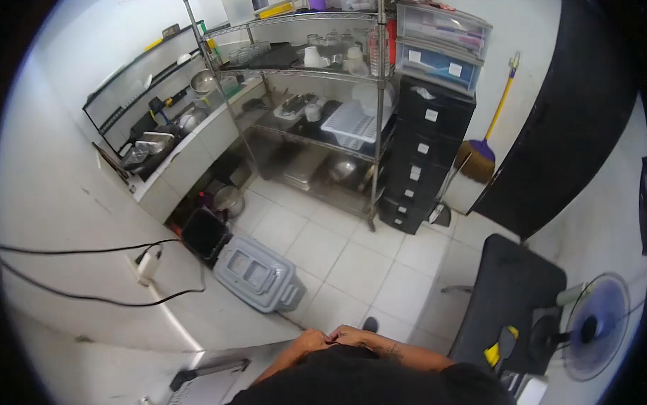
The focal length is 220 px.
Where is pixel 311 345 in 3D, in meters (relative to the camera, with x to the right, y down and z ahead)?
(-0.032, 0.378, 0.486)

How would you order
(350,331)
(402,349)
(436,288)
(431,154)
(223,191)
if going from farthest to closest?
(223,191) → (436,288) → (431,154) → (350,331) → (402,349)

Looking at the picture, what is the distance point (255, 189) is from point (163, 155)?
0.929 m

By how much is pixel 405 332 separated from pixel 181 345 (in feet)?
4.720

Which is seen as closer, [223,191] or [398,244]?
[398,244]

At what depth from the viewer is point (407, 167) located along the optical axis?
1132 mm

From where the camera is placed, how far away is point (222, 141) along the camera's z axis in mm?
1540

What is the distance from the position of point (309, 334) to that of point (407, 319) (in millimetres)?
1091

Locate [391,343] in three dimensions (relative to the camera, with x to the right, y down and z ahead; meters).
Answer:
(0.175, 0.363, 0.454)

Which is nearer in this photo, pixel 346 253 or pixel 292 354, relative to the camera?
pixel 292 354

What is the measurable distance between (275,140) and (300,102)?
488 millimetres

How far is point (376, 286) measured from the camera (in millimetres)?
1476

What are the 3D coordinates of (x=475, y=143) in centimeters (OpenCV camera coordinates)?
(99.0, -39.3, 112.8)

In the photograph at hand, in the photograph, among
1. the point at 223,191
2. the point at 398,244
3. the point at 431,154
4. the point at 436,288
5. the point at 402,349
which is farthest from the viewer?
the point at 223,191

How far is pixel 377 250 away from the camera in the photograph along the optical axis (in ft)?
5.215

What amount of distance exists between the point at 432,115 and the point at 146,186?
65.88 inches

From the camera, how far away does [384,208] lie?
155.4cm

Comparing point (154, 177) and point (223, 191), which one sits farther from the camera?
point (223, 191)

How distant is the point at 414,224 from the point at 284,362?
4.384ft

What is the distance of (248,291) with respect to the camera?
3.318 feet

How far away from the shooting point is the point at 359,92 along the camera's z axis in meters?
1.275

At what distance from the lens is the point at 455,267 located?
4.293 ft

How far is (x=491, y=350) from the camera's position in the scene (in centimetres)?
57.2
